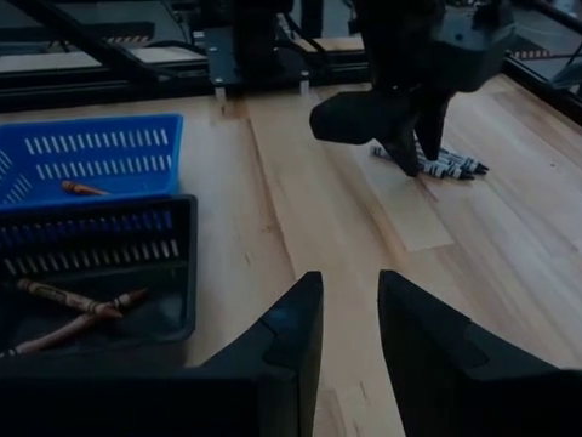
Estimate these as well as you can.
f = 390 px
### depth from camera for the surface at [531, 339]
Estimated at 247 mm.

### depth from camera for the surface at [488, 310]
Estimated at 265 mm.

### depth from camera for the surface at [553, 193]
Estimated at 359 mm.

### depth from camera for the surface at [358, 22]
Estimated at 306 mm.

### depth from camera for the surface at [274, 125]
Estimated at 448 mm.

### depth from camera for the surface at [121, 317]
Estimated at 261 mm.

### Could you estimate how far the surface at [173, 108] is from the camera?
Somewhere near 479 mm.

